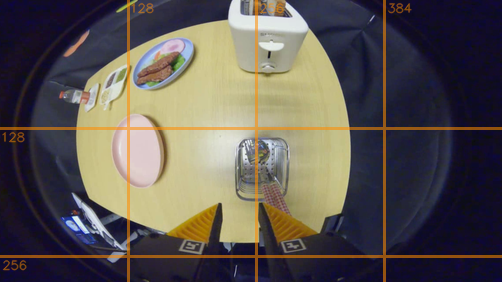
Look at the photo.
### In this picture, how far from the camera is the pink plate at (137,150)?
29.1 cm

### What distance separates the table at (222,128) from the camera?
30.3 cm

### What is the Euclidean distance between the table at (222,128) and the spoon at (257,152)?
9.6 cm

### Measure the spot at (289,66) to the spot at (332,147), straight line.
23.9 cm

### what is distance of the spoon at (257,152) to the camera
27.8 cm

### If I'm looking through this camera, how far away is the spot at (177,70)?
26.8 cm

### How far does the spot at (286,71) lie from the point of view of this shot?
31.0 cm

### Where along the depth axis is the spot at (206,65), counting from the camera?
30.6 cm

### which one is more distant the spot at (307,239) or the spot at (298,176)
the spot at (298,176)

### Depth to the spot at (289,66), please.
26.7 cm

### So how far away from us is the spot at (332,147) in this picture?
30.4 cm

